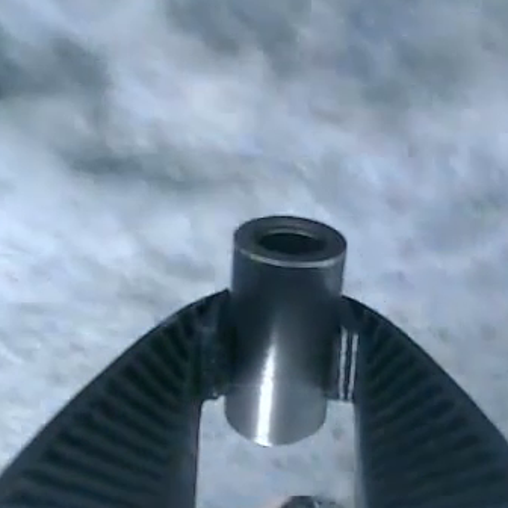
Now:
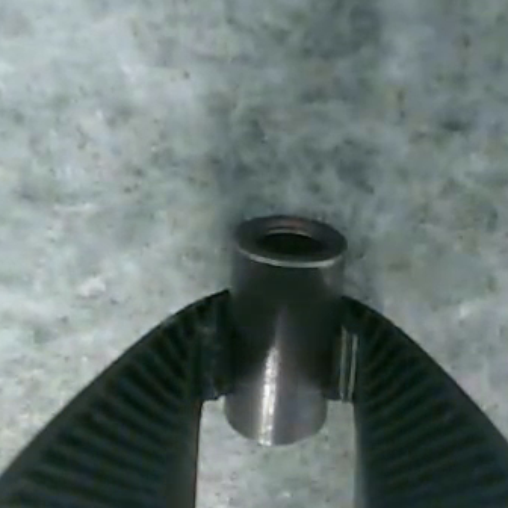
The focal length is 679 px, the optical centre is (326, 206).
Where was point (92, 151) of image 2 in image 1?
[449, 187]
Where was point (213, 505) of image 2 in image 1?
hidden
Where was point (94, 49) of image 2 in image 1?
[490, 127]
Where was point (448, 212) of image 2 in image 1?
out of view
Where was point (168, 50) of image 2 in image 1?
out of view
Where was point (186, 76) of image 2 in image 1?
out of view
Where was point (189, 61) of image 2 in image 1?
out of view
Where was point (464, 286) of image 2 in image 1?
out of view
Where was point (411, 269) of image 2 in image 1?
out of view
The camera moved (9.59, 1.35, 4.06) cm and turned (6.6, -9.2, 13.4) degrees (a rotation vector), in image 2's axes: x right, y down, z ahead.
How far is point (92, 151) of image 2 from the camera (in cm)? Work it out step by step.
In image 1: (449, 187)
Lens distortion: small
Without the rotation = (449, 187) rotated by (-6.6, 9.2, -13.4) degrees = (566, 223)
Shift in x = 566 - 92 = 474 px
Pixels from centre = 566 - 326 = 240 px
Depth = (focal length × move right - pixels from centre × move ahead) / shift = (679 × 9.59 - 240 × 4.06) / 474 = (6511.61 - 974.4) / 474 = 5537.21 / 474 = 11.7 cm
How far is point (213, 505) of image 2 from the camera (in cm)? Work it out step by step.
In image 1: hidden, so can't triangulate
Depth ≈ 15.4 cm
